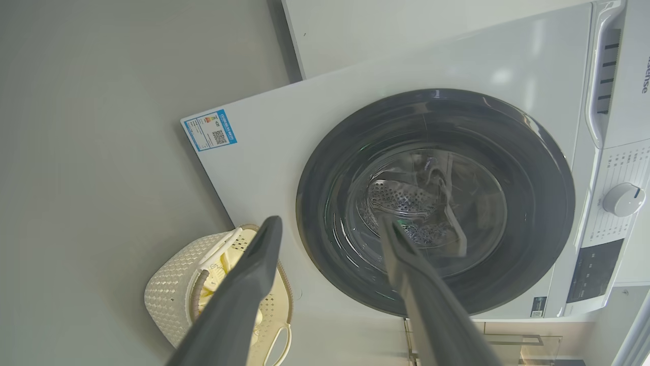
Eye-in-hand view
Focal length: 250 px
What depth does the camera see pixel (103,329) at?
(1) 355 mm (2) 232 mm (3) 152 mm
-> 1
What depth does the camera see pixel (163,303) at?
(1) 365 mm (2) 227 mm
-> 1
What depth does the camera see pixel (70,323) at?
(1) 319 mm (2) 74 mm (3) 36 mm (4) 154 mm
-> 1
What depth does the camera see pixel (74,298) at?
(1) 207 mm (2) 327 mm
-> 2
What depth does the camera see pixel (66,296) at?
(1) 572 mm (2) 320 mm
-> 2
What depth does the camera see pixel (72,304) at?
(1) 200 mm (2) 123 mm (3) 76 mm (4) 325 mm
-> 4
